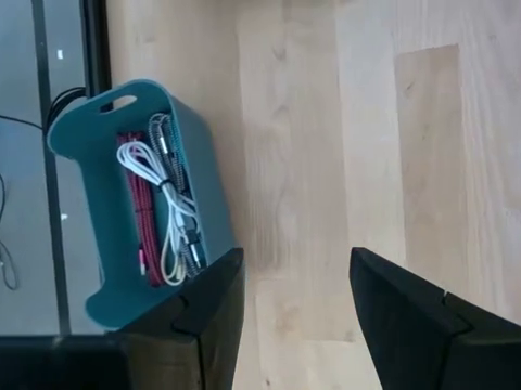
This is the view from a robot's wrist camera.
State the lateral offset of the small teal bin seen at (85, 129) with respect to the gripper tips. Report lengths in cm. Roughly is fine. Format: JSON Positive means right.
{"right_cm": -18}
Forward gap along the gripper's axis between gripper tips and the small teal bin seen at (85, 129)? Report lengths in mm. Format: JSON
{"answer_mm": 245}
